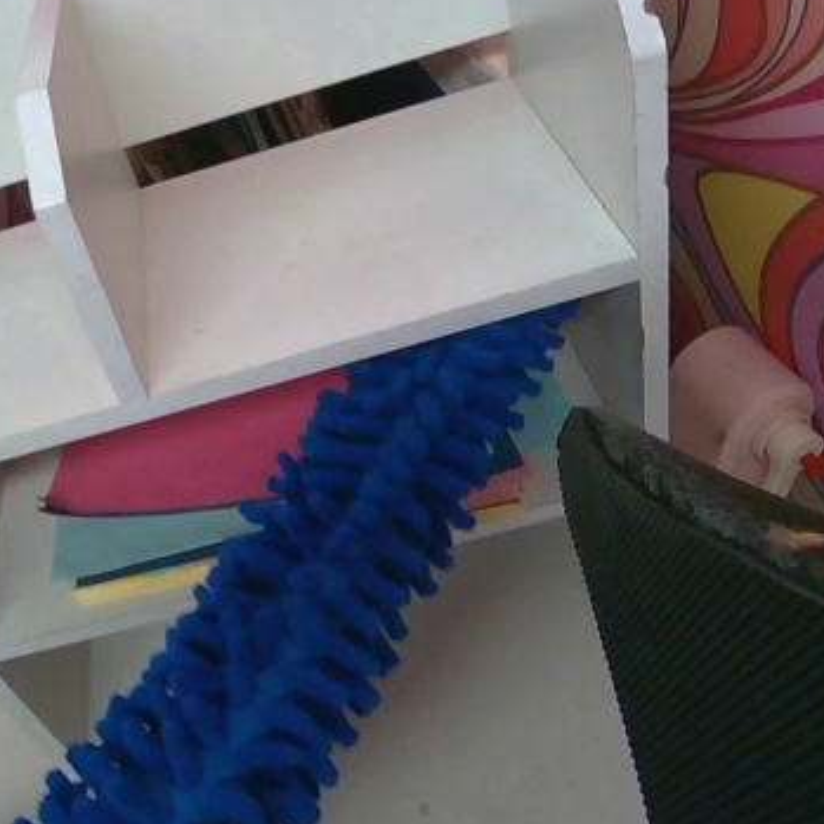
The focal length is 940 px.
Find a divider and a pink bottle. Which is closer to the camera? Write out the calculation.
Divider: at (86, 201), depth ≈ 31.3 cm
Pink bottle: at (742, 414), depth ≈ 49.4 cm
Compare the depths: 31.3 < 49.4
Closer: divider
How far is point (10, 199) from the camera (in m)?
0.735
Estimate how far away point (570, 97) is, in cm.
35.4
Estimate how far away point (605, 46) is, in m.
0.299
